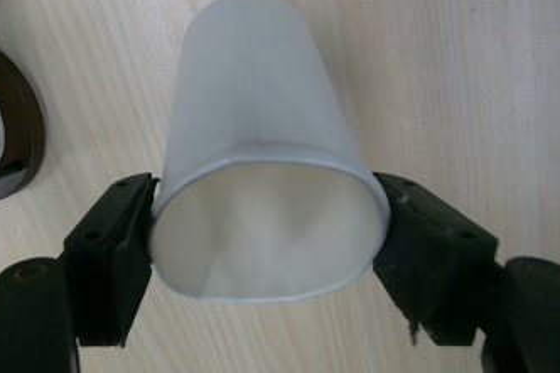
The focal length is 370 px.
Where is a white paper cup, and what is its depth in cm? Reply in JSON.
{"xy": [257, 137], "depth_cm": 6.9}
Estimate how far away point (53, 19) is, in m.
0.205
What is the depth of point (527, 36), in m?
0.163
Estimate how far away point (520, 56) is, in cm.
16.6
